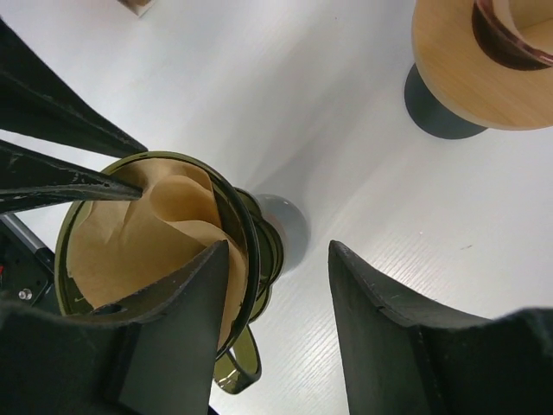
The surface at <123, 98> closer than the surface at <144, 365>? Yes or no?
=> no
The surface at <125, 49> — depth?
=> approx. 0.387 metres
What's the camera depth reading for the surface at <126, 264>?
=> approx. 0.147 metres
How far away from the viewer does the surface at <475, 270> sit?
=> approx. 0.314 metres
the depth at the surface at <407, 212>?
=> approx. 0.326 metres
Would the surface at <511, 92> be more than 0.09 metres from the camera in this shot? Yes or no?
=> yes
